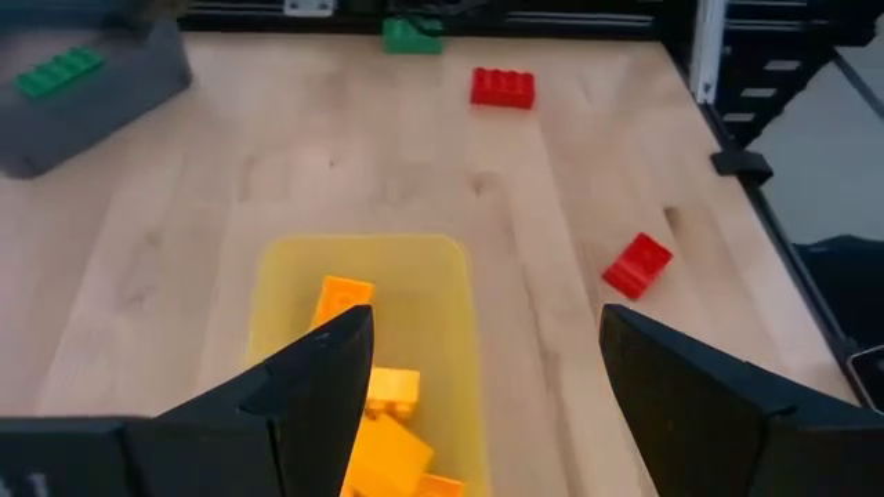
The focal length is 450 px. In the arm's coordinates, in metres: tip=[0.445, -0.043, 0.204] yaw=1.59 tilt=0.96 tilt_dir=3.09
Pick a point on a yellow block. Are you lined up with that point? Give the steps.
Yellow block: at (391, 456)
Going straight down, the gripper lands at: (432, 470)
Offset right in the image ≈ -0.025 m
Offset up in the image ≈ 0.001 m
Image right, in the arm's axes = (cos(yaw), sin(yaw)) = (cos(1.59), sin(1.59)) = (-0.019, 1.000)
Image up, in the arm's axes = (-sin(yaw), cos(yaw)) = (-1.000, -0.019)
Move = offset right * image right + offset up * image up = -0.025 * (-0.019, 1.000) + 0.001 * (-1.000, -0.019) = (-0.001, -0.025) m
Goal = tip + move = (0.445, -0.043) + (-0.001, -0.025) = (0.444, -0.068) m
Length of the move = sqrt((-0.001)^2 + (-0.025)^2) = 0.025 m
Lined up (within 0.02 m)? 0.025 >= 0.02, so no
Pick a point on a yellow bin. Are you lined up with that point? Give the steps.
Yellow bin: at (412, 264)
Going straight down, the gripper lands at: (432, 470)
Offset right in the image ≈ -0.019 m
Offset up in the image ≈ 0.121 m
Image right, in the arm's axes = (cos(yaw), sin(yaw)) = (cos(1.59), sin(1.59)) = (-0.019, 1.000)
Image up, in the arm's axes = (-sin(yaw), cos(yaw)) = (-1.000, -0.019)
Move = offset right * image right + offset up * image up = -0.019 * (-0.019, 1.000) + 0.121 * (-1.000, -0.019) = (-0.121, -0.021) m
Goal = tip + move = (0.445, -0.043) + (-0.121, -0.021) = (0.324, -0.064) m
Length of the move = sqrt((-0.121)^2 + (-0.021)^2) = 0.123 m
Lined up (within 0.02 m)? 0.123 >= 0.02, so no
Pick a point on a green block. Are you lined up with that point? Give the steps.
Green block: at (406, 40)
Going straight down, the gripper lands at: (432, 470)
Offset right in the image ≈ -0.035 m
Offset up in the image ≈ 0.402 m
Image right, in the arm's axes = (cos(yaw), sin(yaw)) = (cos(1.59), sin(1.59)) = (-0.019, 1.000)
Image up, in the arm's axes = (-sin(yaw), cos(yaw)) = (-1.000, -0.019)
Move = offset right * image right + offset up * image up = -0.035 * (-0.019, 1.000) + 0.402 * (-1.000, -0.019) = (-0.401, -0.043) m
Goal = tip + move = (0.445, -0.043) + (-0.401, -0.043) = (0.044, -0.086) m
Length of the move = sqrt((-0.401)^2 + (-0.043)^2) = 0.403 m
Lined up (within 0.02 m)? 0.403 >= 0.02, so no
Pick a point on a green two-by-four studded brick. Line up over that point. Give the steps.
Green two-by-four studded brick: at (53, 75)
Going straight down, the gripper lands at: (432, 470)
Offset right in the image ≈ -0.300 m
Offset up in the image ≈ 0.261 m
Image right, in the arm's axes = (cos(yaw), sin(yaw)) = (cos(1.59), sin(1.59)) = (-0.019, 1.000)
Image up, in the arm's axes = (-sin(yaw), cos(yaw)) = (-1.000, -0.019)
Move = offset right * image right + offset up * image up = -0.300 * (-0.019, 1.000) + 0.261 * (-1.000, -0.019) = (-0.255, -0.305) m
Goal = tip + move = (0.445, -0.043) + (-0.255, -0.305) = (0.190, -0.348) m
Length of the move = sqrt((-0.255)^2 + (-0.305)^2) = 0.398 m
Lined up to begin with (within 0.02 m)? 0.398 >= 0.02, so no
